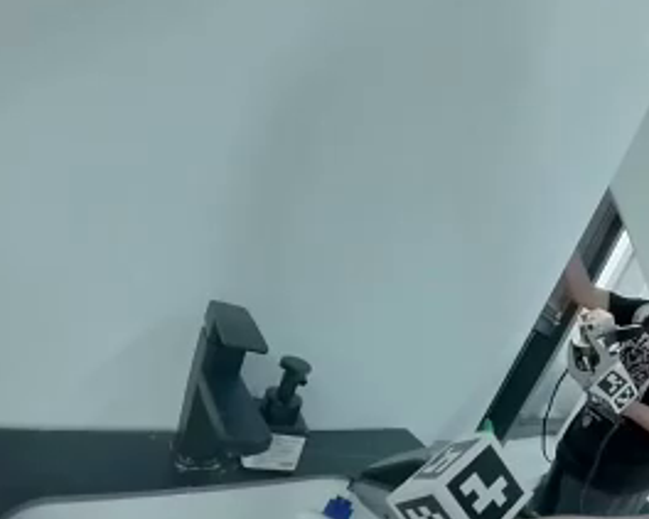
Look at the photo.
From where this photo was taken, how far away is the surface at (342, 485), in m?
~0.452 m

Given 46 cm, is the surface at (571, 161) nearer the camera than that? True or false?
false

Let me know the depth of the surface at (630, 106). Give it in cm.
~70.3 cm

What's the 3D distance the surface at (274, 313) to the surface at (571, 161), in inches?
~25.0 in

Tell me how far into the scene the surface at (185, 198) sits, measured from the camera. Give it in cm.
~40.7 cm

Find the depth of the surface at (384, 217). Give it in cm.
~52.0 cm

